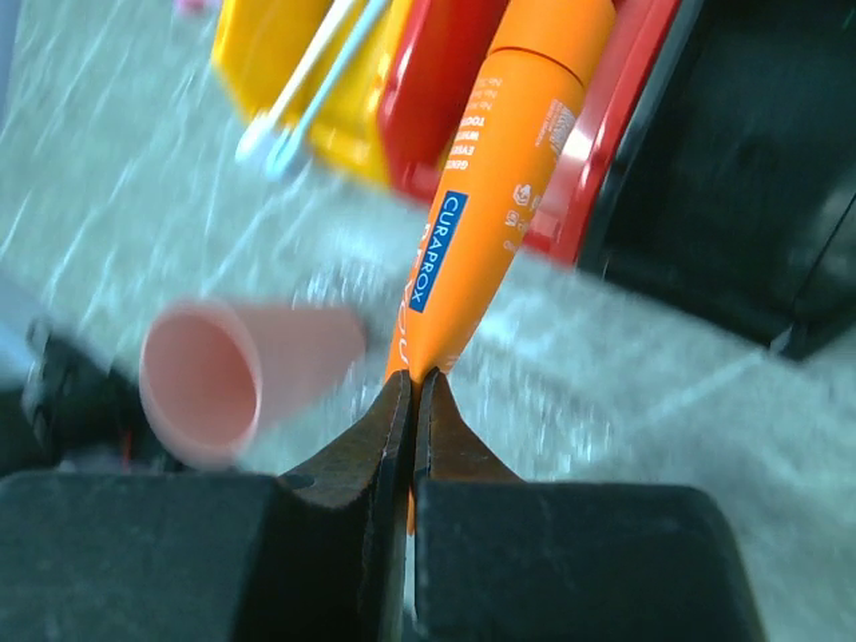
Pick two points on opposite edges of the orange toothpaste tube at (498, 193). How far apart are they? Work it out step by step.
Physical size ≈ 2.6 cm
Edge pixels: (443, 170), (536, 209)
Size in pixels = √((536 − 443)² + (209 − 170)²) = 101 px
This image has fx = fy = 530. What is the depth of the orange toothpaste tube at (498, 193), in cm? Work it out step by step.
Distance = focal length × physical size / size in pixels = 530 × 2.6 / 101 = 13.6 cm
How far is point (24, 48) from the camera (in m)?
0.50
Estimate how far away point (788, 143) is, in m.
0.27
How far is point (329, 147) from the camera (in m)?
0.33
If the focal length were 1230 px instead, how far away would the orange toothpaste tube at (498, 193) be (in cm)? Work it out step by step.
Distance = focal length × physical size / size in pixels = 1230 × 2.6 / 101 = 31.7 cm
